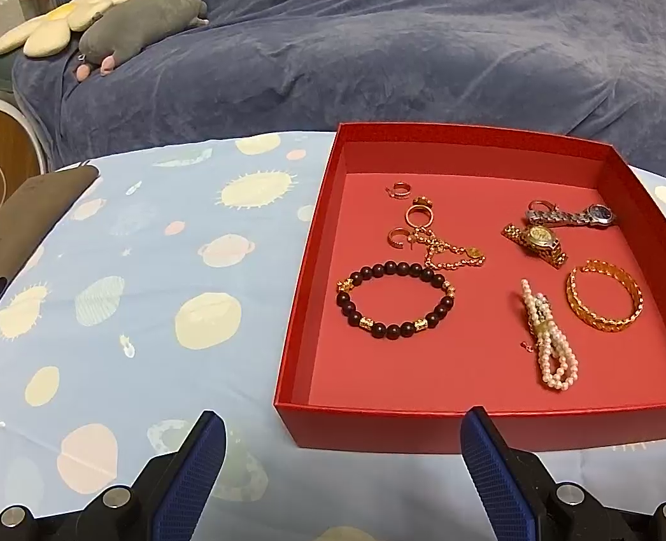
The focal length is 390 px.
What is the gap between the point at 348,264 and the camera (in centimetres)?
26.1

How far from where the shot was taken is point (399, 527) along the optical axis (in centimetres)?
14.5

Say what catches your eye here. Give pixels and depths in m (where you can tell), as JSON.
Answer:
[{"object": "blue-covered sofa", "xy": [407, 16], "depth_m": 0.813}, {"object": "open red box", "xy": [509, 431]}, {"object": "gold bangle", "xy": [598, 323]}, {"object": "gold watch", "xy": [537, 239], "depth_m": 0.243}, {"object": "dark bead bracelet", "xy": [394, 268]}, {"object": "dark flat case", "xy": [18, 233], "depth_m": 0.331}]

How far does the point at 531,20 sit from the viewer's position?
806 mm

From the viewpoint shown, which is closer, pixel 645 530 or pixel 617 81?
pixel 645 530

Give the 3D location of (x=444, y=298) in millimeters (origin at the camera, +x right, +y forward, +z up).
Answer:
(66, 227, -16)

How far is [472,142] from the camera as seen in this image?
0.994ft

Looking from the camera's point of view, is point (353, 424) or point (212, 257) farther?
point (212, 257)

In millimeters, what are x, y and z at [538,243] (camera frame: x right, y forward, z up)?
(138, 241, 21)

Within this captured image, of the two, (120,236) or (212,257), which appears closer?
(212,257)

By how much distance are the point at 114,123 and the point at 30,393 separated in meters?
0.88

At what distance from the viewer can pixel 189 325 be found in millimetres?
239

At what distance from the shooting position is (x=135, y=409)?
19.9 cm

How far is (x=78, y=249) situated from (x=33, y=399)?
157mm

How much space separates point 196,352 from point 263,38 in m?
0.83

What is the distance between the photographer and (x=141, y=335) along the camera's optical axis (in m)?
0.24

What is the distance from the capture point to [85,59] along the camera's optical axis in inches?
34.12

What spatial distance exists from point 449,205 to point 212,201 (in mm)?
199
